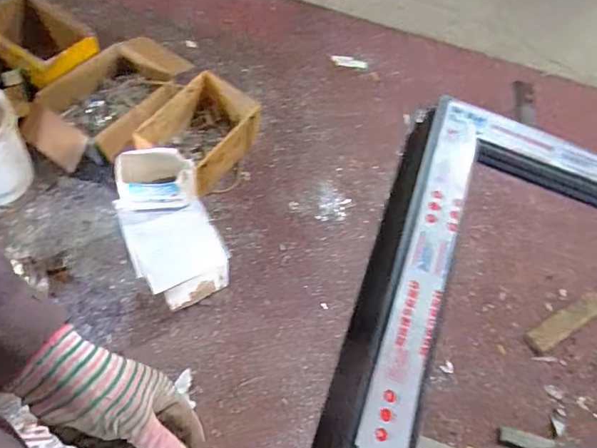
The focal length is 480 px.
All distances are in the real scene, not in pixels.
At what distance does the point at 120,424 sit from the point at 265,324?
117.8 cm

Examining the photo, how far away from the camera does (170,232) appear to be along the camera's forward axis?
1.30 m

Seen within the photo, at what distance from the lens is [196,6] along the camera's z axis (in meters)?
2.35

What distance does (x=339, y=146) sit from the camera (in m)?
1.90

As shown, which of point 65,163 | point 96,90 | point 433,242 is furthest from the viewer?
point 96,90

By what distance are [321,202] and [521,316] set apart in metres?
0.79

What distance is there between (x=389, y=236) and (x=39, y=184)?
1393mm

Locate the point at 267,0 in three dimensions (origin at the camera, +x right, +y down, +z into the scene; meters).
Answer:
(-0.152, -1.079, 2.277)

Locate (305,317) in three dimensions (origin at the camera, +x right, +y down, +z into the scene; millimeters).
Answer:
(22, 301, 1542)

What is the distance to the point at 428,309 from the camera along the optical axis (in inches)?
22.28

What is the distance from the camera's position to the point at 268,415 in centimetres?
138.7

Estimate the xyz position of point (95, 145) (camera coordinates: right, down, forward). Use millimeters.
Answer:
(-676, -263, 1569)

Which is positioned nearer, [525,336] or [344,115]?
[525,336]

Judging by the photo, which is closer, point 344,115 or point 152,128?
point 152,128

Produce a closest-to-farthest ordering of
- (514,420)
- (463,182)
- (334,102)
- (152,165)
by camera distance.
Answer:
(463,182) < (152,165) < (514,420) < (334,102)

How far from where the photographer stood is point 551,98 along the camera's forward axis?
203.6 centimetres

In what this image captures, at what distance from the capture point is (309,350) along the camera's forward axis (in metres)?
1.49

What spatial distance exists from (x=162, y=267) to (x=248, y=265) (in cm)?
39.7

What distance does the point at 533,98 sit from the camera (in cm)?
205.1

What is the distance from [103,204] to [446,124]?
1.33m

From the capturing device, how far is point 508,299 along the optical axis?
1.67 m

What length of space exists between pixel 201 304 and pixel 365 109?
41.82 inches

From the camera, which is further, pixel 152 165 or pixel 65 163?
pixel 65 163
